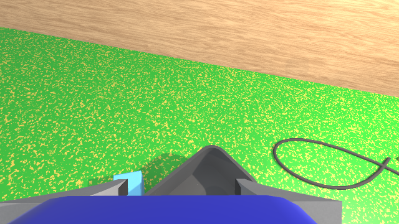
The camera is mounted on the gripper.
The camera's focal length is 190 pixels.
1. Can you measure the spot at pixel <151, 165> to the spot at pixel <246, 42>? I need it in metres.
About 0.48 metres
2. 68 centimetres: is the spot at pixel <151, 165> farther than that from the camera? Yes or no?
No
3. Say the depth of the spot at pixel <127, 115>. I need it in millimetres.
About 340 millimetres
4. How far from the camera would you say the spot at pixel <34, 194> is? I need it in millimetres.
About 245 millimetres
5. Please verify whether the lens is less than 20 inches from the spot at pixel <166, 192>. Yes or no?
Yes
